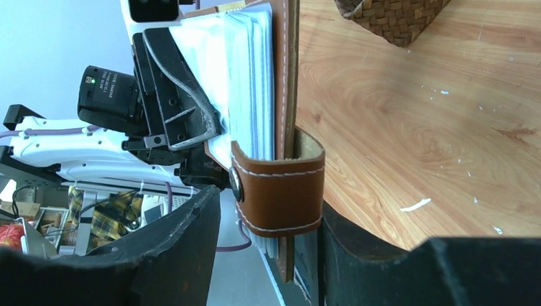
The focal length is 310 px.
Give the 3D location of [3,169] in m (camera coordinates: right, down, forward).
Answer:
(-0.379, 0.024, 0.435)

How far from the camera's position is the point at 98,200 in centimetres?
82.4

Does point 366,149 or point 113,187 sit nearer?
point 366,149

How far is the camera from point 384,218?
12.25 inches

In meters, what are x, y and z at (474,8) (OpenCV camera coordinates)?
(0.178, -0.126, 0.266)

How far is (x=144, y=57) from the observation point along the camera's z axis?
0.835 ft

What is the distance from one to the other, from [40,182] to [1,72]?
0.33m

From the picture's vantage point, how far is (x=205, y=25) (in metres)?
0.17

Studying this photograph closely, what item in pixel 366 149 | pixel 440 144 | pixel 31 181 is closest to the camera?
pixel 440 144

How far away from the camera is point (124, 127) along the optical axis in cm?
34.3

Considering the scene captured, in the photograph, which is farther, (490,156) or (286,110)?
(490,156)

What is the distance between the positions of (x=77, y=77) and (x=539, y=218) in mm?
809

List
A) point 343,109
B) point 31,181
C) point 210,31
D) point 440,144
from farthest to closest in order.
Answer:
point 31,181 → point 343,109 → point 440,144 → point 210,31

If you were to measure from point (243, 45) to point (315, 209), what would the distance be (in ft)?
0.18

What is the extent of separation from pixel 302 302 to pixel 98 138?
0.34m

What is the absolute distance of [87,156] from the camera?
1.473 ft

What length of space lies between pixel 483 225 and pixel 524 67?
0.396 ft

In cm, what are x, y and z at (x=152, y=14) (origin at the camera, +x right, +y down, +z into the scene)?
(-10.2, -12.0, 26.6)

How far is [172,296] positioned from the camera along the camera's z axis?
2.97 inches

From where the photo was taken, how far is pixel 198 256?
10.0 cm

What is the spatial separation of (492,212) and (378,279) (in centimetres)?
23.1

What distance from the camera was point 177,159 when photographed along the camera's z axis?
40.6cm

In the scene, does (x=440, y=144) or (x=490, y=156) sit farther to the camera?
(x=440, y=144)
